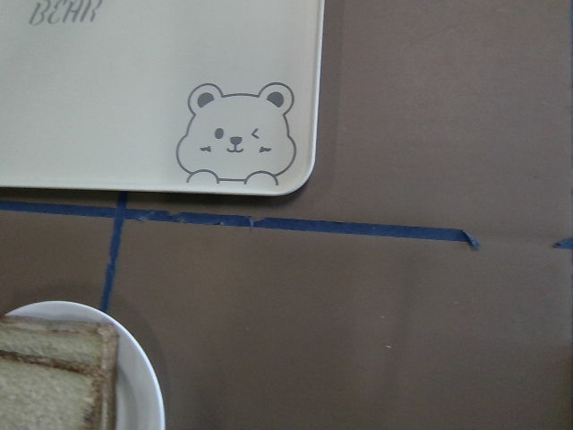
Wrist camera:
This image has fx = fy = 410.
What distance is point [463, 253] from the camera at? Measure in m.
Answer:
~0.334 meters
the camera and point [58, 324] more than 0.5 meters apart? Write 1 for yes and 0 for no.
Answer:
0
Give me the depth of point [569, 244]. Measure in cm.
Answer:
~32.1 centimeters
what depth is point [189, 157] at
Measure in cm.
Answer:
~39.0 centimeters
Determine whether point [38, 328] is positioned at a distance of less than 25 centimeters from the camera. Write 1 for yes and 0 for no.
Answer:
0
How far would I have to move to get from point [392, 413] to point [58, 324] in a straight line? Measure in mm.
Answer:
~273 millimeters
